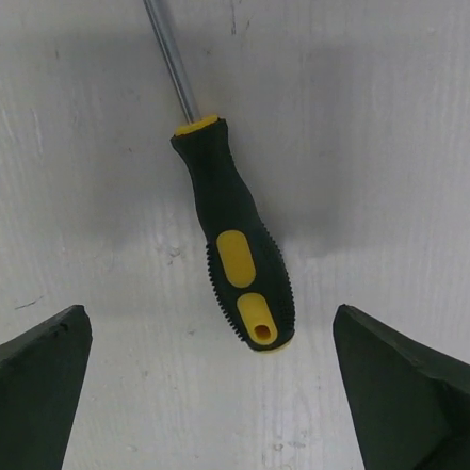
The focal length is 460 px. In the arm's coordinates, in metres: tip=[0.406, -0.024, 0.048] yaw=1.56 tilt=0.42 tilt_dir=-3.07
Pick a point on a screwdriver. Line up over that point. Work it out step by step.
Screwdriver: pixel (245, 266)
Spot straight below the gripper: (213, 302)
Gap right in the picture ≈ 0.010 m
Gap up in the picture ≈ 0.015 m
Picture right, in the arm's axes = (cos(yaw), sin(yaw)) = (cos(1.56), sin(1.56)) = (0.011, 1.000)
Picture up, in the arm's axes = (-sin(yaw), cos(yaw)) = (-1.000, 0.011)
Move = gap right × picture right + gap up × picture up = 0.010 × (0.011, 1.000) + 0.015 × (-1.000, 0.011) = (-0.015, 0.010) m
New position = tip + move = (0.406, -0.024) + (-0.015, 0.010) = (0.391, -0.014) m
Distance to move = √((-0.015)² + 0.010²) = 0.018 m
Lined up before moving (within 0.02 m)? 0.018 < 0.02, so yes
